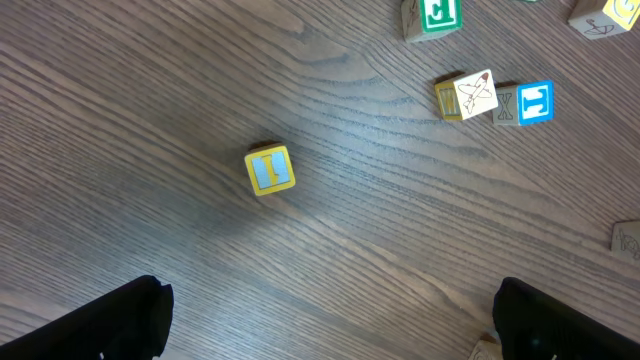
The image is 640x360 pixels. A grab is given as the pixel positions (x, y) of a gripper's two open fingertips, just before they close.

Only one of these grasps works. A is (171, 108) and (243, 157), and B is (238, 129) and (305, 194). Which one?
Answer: B

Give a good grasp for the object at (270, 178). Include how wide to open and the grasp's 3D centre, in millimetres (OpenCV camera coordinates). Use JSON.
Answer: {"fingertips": [[237, 174], [303, 155]], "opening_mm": 52, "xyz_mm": [-39, -12, 247]}

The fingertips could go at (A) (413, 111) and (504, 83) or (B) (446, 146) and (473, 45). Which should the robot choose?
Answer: B

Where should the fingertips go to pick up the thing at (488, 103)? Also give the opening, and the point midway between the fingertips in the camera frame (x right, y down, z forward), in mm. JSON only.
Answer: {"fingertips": [[429, 137], [488, 55]], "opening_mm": 79, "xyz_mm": [110, -68, 259]}

